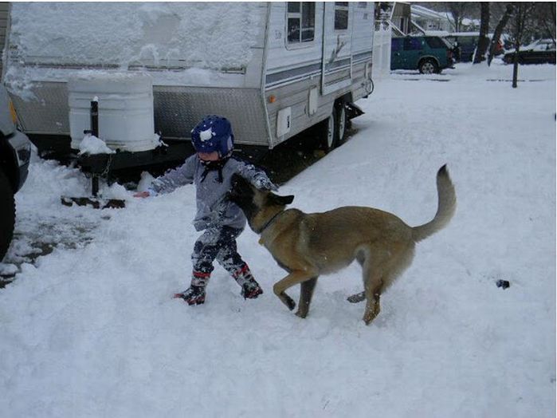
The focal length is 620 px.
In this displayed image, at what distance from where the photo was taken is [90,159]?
6.98 m

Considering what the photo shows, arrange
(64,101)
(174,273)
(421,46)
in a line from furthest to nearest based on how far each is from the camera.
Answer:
1. (421,46)
2. (64,101)
3. (174,273)

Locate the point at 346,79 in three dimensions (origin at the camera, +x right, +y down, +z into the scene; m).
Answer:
(1.21, -2.32, 11.20)

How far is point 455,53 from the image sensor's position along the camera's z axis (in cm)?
3093

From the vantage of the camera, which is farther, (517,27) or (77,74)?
(517,27)

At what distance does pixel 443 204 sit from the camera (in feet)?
14.6

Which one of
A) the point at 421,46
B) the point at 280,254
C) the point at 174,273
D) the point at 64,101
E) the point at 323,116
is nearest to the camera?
the point at 280,254

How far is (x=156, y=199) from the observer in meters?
7.33

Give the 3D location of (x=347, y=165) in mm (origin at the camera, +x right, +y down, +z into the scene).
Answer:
(1013, -634, 9124)

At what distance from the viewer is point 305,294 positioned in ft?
14.7

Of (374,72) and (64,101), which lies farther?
(374,72)

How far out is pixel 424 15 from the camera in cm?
5784

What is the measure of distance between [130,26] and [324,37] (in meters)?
3.26

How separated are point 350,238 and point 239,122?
3.55 m

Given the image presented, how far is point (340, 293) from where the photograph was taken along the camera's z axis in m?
5.02

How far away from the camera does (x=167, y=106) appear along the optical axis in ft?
25.1

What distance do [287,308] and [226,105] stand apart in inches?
132

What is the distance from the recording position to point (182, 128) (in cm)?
779

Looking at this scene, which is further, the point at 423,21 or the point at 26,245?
the point at 423,21

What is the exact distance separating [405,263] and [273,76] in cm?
371

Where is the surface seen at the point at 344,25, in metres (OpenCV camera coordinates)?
(1.13, -3.13, 10.64)

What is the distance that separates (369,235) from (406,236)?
278 mm

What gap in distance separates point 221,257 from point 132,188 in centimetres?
329
